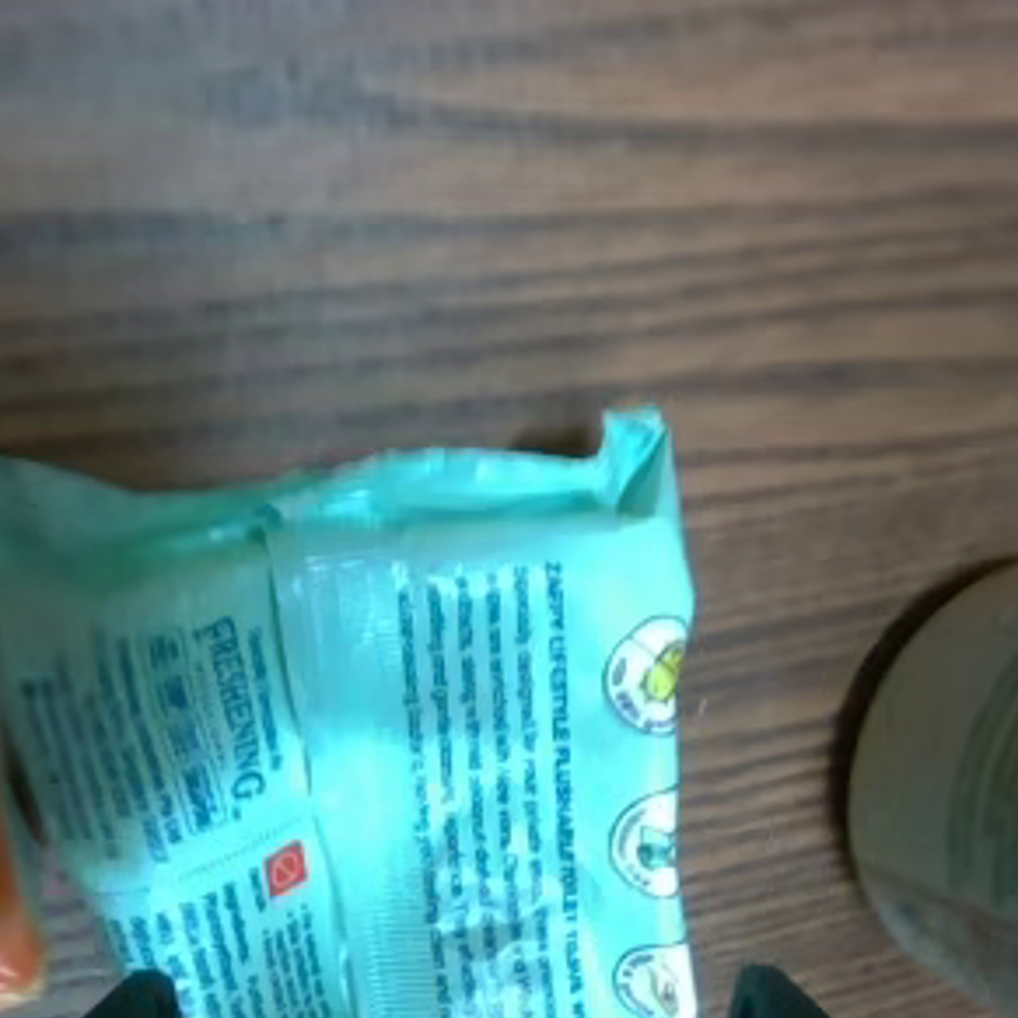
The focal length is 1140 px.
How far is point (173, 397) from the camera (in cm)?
12.9
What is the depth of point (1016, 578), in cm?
15.6
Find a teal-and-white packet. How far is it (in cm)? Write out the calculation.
Location: (334, 666)
Endpoints: (65, 867), (676, 835)
Size in pixels = sqrt((676 - 65)**2 + (867 - 835)**2) = 612 px
Real size ~ 6.8 cm
Distance from the camera = focal length * real size / size in pixels = 1140 * 6.8 / 612 = 12.7 cm
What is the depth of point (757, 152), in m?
0.143
